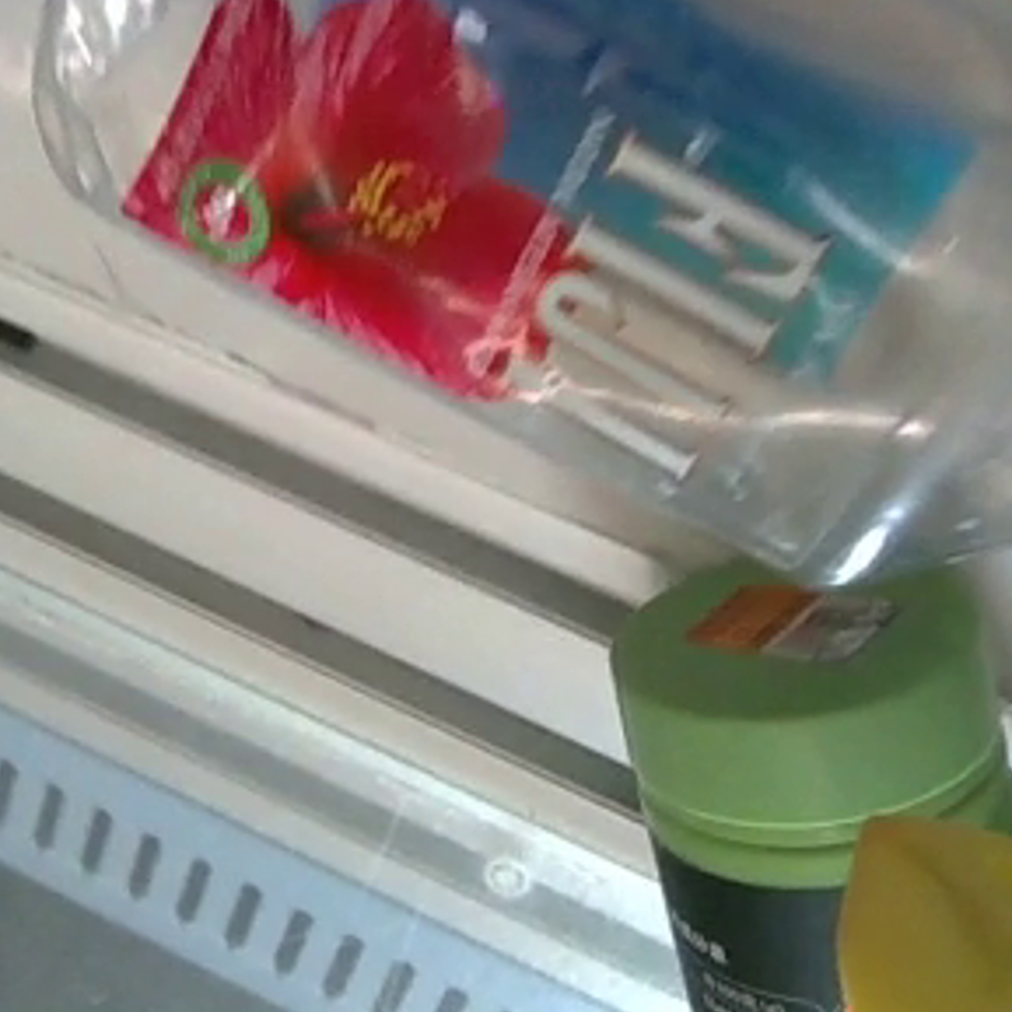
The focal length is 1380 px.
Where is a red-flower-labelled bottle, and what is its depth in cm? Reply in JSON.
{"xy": [814, 309], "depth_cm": 14.3}
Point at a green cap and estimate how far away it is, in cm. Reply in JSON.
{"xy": [789, 712], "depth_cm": 17.0}
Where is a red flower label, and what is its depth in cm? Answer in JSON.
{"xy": [323, 162], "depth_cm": 15.2}
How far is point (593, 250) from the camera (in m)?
0.148
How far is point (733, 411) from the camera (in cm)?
14.8
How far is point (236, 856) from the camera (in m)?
0.266
